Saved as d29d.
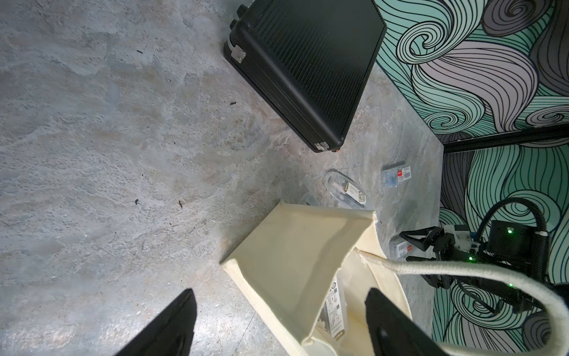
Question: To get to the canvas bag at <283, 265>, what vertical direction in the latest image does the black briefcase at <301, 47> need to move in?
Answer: down

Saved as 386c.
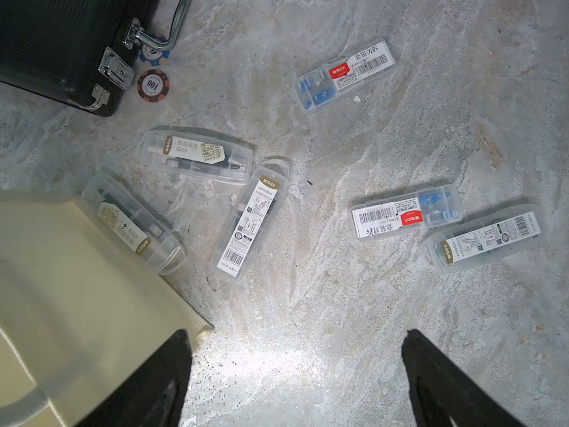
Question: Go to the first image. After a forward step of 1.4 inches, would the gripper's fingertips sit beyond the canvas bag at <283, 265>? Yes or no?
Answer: no

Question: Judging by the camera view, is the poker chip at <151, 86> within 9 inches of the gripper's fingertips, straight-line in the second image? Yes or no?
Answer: no

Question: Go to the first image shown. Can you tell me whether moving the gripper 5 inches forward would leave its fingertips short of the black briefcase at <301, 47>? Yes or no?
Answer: yes

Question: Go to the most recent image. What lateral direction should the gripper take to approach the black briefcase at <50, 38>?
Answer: left

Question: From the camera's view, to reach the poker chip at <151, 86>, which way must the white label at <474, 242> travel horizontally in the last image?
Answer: left

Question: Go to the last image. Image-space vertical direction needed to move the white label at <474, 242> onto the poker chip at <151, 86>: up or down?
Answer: up

